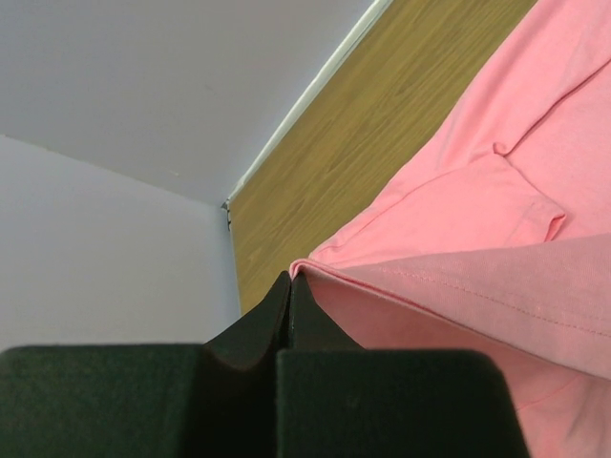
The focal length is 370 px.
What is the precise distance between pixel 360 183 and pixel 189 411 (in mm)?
405

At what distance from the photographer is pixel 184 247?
63.0 cm

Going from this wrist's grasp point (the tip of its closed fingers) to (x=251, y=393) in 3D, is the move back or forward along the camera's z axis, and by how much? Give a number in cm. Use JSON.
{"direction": "back", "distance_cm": 10.2}

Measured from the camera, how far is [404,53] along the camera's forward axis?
1.406ft

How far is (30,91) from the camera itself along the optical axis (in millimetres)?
508

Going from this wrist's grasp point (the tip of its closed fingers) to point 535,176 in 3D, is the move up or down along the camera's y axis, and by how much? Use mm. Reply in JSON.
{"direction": "up", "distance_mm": 59}

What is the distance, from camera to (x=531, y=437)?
223mm

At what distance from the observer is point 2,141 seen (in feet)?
1.76

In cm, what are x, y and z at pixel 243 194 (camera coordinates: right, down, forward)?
(-11.2, -7.0, 65.2)

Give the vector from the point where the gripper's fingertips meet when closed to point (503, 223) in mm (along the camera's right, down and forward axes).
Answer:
(152, -24, 128)

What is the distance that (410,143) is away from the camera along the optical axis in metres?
0.38

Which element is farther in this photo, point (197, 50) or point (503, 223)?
point (197, 50)

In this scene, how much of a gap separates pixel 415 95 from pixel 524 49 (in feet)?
0.36

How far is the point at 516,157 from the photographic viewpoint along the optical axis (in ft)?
0.95

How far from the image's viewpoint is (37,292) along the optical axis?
44.3 centimetres

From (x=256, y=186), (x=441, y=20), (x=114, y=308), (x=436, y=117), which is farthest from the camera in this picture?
(x=256, y=186)

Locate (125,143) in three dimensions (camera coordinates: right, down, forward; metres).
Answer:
(-0.295, -0.147, 0.599)

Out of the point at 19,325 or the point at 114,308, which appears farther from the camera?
the point at 114,308

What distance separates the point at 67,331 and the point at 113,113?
0.32 m

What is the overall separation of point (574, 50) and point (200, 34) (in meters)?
0.43

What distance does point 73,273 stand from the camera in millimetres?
485

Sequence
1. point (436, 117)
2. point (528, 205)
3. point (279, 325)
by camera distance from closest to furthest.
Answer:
point (279, 325), point (528, 205), point (436, 117)

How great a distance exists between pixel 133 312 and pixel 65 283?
0.294 ft

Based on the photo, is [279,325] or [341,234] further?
[341,234]

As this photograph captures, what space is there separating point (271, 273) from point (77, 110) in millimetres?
374

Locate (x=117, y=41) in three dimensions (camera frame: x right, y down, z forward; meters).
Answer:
(-0.251, -0.254, 0.487)

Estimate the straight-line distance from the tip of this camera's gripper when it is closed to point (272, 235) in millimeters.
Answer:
394
